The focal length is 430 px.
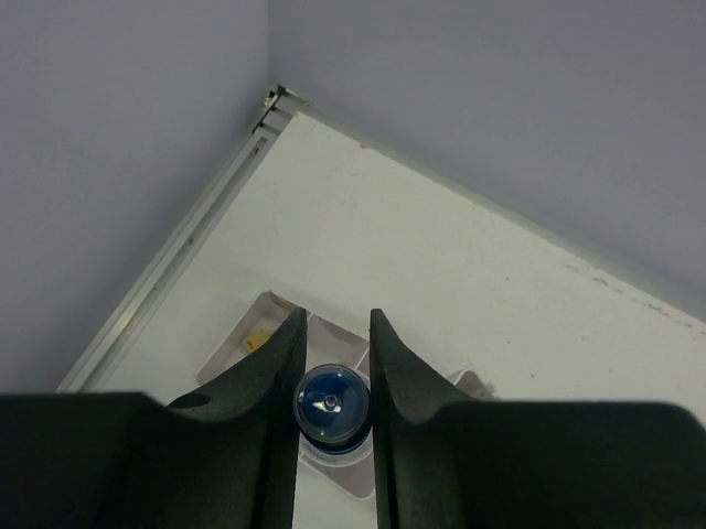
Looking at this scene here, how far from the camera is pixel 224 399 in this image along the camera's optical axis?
0.258 feet

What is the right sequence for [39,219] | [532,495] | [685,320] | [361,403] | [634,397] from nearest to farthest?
1. [532,495]
2. [361,403]
3. [39,219]
4. [634,397]
5. [685,320]

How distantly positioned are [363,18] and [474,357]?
0.36 metres

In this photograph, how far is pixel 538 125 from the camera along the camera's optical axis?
42.7cm

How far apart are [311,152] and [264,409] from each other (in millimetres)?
458

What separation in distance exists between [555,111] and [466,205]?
0.479 feet

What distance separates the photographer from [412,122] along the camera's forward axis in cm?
49.9

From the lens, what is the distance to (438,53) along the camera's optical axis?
408 mm

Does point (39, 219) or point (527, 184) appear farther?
point (527, 184)

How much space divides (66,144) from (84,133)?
15 millimetres

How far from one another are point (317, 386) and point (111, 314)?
1.281ft

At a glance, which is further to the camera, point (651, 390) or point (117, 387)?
point (651, 390)

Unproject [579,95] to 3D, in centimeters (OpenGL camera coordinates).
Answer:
(19.7, 15.5, -38.2)

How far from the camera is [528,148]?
0.46 m

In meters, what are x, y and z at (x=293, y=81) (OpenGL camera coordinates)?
(-0.081, 0.229, -0.524)

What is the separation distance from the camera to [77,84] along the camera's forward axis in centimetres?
26.4

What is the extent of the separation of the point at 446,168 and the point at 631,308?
278mm

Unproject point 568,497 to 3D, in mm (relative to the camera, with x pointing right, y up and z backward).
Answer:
(17, -18, -34)

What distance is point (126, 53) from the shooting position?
29.0 cm

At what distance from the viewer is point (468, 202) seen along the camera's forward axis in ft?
1.71

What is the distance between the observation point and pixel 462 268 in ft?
1.59

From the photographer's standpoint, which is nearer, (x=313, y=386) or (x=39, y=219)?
(x=313, y=386)

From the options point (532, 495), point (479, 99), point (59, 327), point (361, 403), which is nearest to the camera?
point (532, 495)
